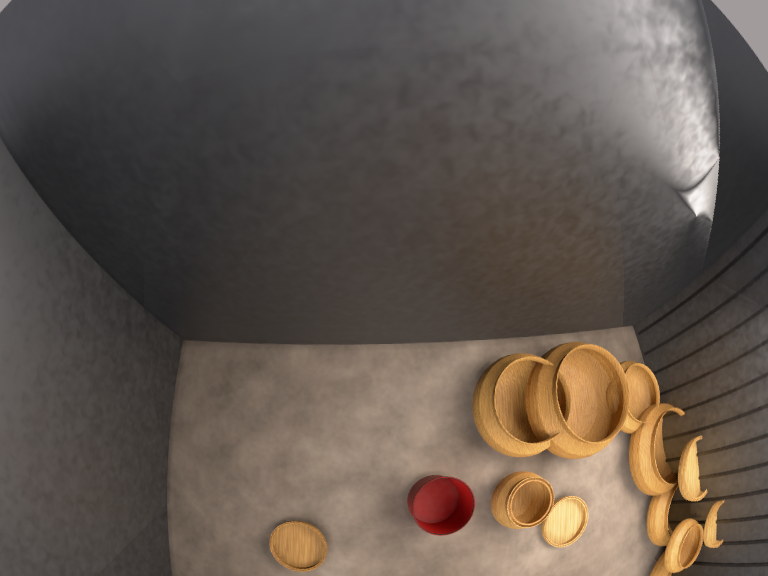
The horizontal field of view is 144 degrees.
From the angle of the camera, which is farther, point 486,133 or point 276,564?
point 276,564

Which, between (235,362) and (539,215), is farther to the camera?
(235,362)

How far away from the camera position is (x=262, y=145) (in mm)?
830

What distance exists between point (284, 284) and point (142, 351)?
127.9cm

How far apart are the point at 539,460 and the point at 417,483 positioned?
100.3cm

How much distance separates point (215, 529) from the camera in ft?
4.921

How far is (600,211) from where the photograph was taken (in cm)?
111.4

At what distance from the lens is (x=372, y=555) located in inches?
60.44

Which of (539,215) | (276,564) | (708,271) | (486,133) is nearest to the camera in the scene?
(486,133)

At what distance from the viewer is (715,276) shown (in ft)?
4.830

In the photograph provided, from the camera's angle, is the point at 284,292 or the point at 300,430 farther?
the point at 300,430

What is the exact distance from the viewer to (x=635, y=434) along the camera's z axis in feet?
5.878

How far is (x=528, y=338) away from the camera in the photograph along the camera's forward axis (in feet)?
8.042

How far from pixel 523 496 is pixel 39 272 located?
3.311 metres

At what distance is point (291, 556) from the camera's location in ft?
4.837

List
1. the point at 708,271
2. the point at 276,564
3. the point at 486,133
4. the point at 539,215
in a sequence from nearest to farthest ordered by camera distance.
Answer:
the point at 486,133 → the point at 539,215 → the point at 276,564 → the point at 708,271

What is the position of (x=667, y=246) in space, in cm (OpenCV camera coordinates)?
(179.2, -26.2, 132.8)

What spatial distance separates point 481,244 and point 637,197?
81.2cm

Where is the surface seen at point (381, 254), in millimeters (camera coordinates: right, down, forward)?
(-11, -150, 1363)

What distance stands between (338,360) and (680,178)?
2.467 meters

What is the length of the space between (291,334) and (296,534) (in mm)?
1483

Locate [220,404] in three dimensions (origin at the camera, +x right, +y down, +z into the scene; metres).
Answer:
(-1.265, 0.901, 2.012)

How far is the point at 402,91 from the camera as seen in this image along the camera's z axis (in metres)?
0.713
